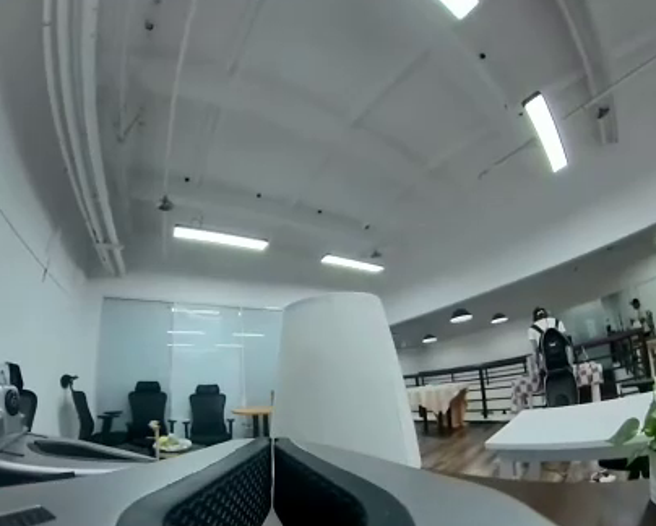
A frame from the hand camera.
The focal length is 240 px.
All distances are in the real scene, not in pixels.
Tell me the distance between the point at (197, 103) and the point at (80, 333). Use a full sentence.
Measured point to point, the point at (197, 103) and the point at (80, 333) are 10.5ft apart.
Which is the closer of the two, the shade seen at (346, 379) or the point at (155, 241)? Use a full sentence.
Between the point at (155, 241) and the shade seen at (346, 379), the nearer to the camera turns out to be the shade seen at (346, 379).
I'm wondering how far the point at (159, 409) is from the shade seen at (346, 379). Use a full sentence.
The point at (159, 409) lies at a distance from the shade seen at (346, 379) of about 11.1ft.
